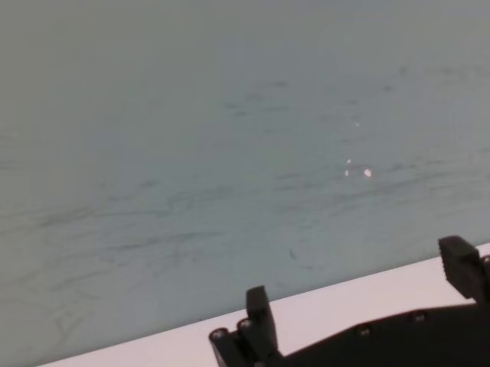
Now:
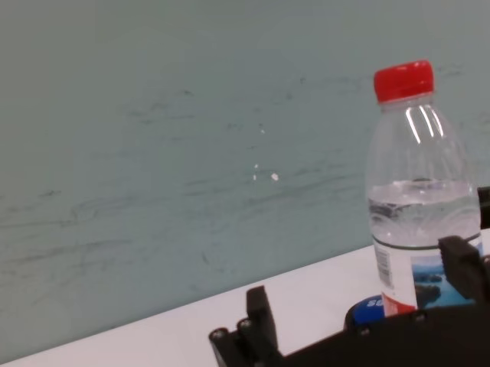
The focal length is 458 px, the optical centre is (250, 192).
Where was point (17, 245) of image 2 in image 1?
[116, 234]
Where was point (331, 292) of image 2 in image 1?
[431, 297]
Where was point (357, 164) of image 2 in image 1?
[456, 161]
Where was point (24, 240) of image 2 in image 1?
[121, 229]
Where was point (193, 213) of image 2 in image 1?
[282, 208]
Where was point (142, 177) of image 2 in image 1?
[235, 169]
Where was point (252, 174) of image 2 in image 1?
[344, 170]
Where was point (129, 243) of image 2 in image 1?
[219, 236]
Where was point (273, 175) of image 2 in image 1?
[366, 171]
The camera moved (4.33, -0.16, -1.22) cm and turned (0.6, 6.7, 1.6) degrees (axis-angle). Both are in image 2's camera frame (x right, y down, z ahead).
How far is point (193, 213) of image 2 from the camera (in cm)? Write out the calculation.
Match in image 1: (282, 208)
Lens distortion: small
Corrected for the turn = (282, 208) rotated by (-0.6, -6.7, -1.6) degrees = (229, 213)
Shift in x = 229 - 193 = 36 px
Pixels from centre = 229 - 250 = -21 px
Depth = (focal length · move right - pixels from centre · move ahead) / shift = (458 · 4.33 - (-21) · (-1.22)) / 36 = (1983.14 - 25.62) / 36 = 1957.52 / 36 = 54.4 cm
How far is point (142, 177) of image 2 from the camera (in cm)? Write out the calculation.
Match in image 1: (235, 169)
Lens distortion: small
Corrected for the turn = (235, 169) rotated by (-0.6, -6.7, -1.6) degrees = (180, 175)
Shift in x = 180 - 142 = 38 px
Pixels from centre = 180 - 250 = -70 px
Depth = (focal length · move right - pixels from centre · move ahead) / shift = (458 · 4.33 - (-70) · (-1.22)) / 38 = (1983.14 - 85.4) / 38 = 1897.74 / 38 = 49.9 cm
